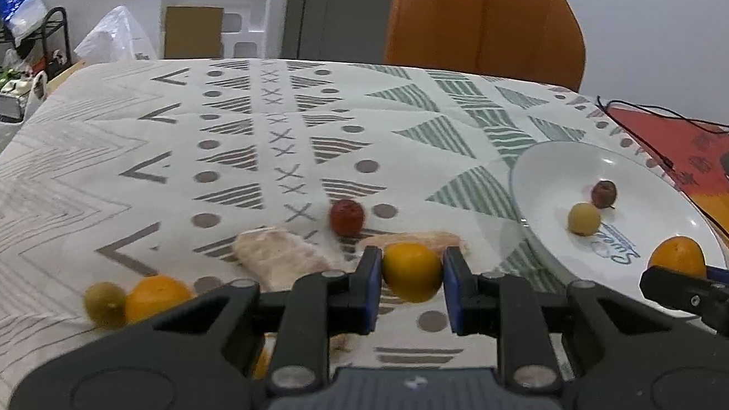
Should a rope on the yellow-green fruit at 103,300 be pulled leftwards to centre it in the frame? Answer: no
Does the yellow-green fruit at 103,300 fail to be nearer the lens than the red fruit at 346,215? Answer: no
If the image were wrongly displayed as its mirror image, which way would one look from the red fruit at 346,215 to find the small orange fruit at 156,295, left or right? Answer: right
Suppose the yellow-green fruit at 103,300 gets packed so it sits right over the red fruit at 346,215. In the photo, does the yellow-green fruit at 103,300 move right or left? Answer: right
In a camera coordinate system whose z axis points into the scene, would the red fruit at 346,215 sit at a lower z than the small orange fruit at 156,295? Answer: no
